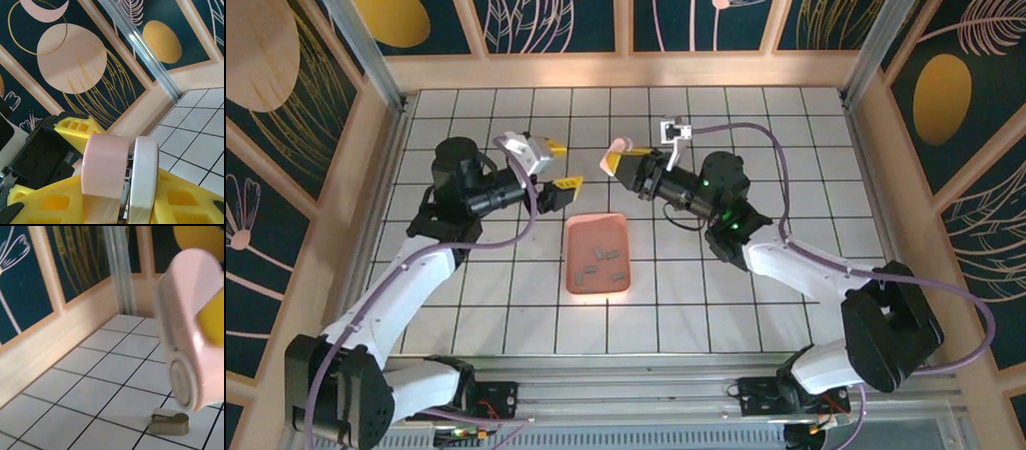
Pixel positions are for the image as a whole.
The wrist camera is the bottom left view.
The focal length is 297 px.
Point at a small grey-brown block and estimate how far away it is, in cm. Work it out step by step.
Location: (168, 421)
Edges: (150, 420), (188, 424)
Size in the image = √((188 - 150)² + (424 - 420)²) = 38 px
Physical size ≈ 6.3 cm
Distance = focal length · physical size / size in the image = 297 · 6.3 / 38 = 49.2 cm
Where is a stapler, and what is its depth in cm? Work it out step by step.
Location: (202, 344)
Edges: (179, 252), (217, 402)
Size in the image = √((217 - 179)² + (402 - 252)²) = 155 px
Physical size ≈ 6.3 cm
Distance = focal length · physical size / size in the image = 297 · 6.3 / 155 = 12.1 cm
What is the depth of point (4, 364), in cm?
59.5
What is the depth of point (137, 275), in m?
0.86
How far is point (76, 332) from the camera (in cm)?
76.7
